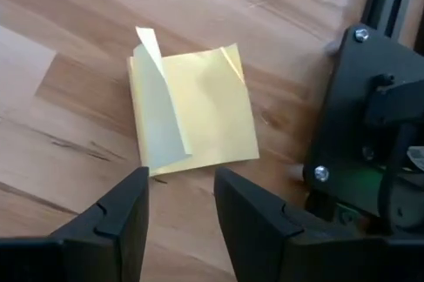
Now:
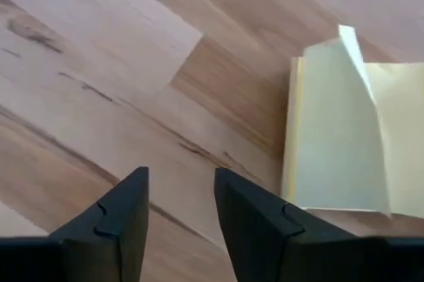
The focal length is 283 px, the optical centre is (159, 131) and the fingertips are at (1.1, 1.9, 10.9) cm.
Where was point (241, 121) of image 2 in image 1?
[100, 114]
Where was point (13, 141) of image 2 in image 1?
out of view
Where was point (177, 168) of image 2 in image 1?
[53, 162]
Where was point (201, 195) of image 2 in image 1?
[78, 181]
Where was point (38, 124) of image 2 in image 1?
out of view
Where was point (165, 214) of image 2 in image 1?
[49, 204]
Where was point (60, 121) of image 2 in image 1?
out of view
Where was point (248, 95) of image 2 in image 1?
[102, 93]
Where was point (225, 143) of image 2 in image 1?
[90, 134]
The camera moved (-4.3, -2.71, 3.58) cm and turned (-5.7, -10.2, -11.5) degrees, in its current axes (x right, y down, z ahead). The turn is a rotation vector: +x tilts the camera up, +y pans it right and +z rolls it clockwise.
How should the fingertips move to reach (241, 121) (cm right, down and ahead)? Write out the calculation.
In image 1: (100, 114)
Lens distortion: small
Corrected for the turn = (100, 114) rotated by (5.7, 10.2, 11.5) degrees = (158, 80)
Disparity in x = 158 - 241 = -83 px
Pixels from centre = 158 - 159 = -1 px
Depth = (focal length * move right - pixels from centre * move ahead) / disparity = (283 * (-4.3) - (-1) * 3.58) / (-83) = (-1216.9 - (-3.58)) / (-83) = -1213.32 / (-83) = 14.6 cm
Right of the camera = (x - centre x) * depth / focal length = (241 - 159) * 14.6 / 283 = 4.2 cm
Down from the camera = (y - centre y) * depth / focal length = (121 - 131) * 14.6 / 283 = -0.5 cm
Offset = (right, down, depth) - fingertips = (4.2, -0.5, 14.6) - (1.1, 1.9, 10.9) = (3.1, -2.4, 3.7) cm
Would closing now pinch that exact spot? no
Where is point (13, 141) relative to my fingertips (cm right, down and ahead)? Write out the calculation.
In image 1: out of view, so can't triangulate
Depth by eye ~ 14.3 cm
Right of the camera = (x - centre x) * depth / focal length = (13 - 159) * 14.3 / 283 = -7.4 cm
Down from the camera = (y - centre y) * depth / focal length = (141 - 131) * 14.3 / 283 = 0.5 cm
Offset = (right, down, depth) - fingertips = (-7.4, 0.5, 14.3) - (1.1, 1.9, 10.9) = (-8.5, -1.4, 3.4) cm
Would closing now pinch that exact spot? no
